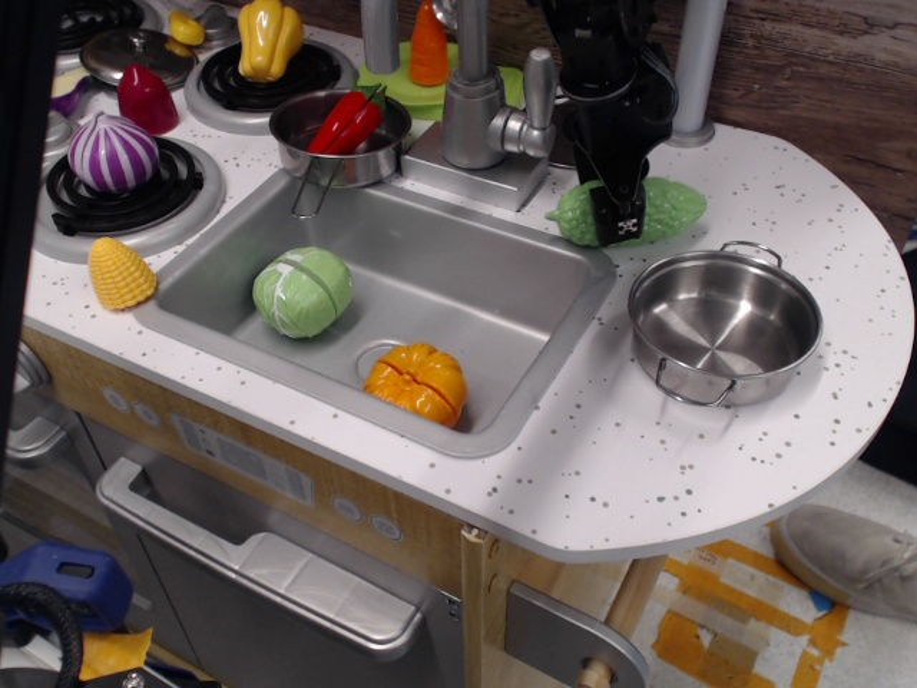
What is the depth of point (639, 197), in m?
0.483
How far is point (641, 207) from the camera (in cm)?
49.1
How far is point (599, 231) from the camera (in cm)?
50.8
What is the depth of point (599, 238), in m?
0.517
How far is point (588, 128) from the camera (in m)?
0.468
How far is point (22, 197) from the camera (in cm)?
16.4
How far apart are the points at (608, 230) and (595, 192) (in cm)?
3.8
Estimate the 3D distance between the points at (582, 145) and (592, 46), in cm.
7.2
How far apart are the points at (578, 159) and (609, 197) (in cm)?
7.1
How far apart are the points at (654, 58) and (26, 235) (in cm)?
36.0
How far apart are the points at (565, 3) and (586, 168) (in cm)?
13.0
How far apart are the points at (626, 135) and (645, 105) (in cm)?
2.1
